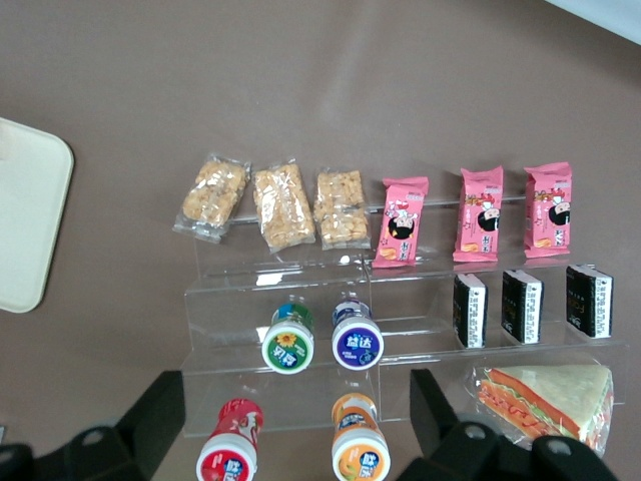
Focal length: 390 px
**How far does the hand have to reach forward to get level with the blue-topped bottle seen at (358, 342) (centimeters)?**
About 24.7 cm.

**How far does the hand have to reach forward to get level with the red-topped seen at (228, 456) (centimeters)?**
About 18.3 cm.

**If I wanted my jaws lined up with the red-topped seen at (228, 456), how far would I slide sideways (centimeters)?**
Left: 8.1 cm.

**Camera view: the blue-topped bottle seen at (358, 342) left or right of the gripper?**
Right.

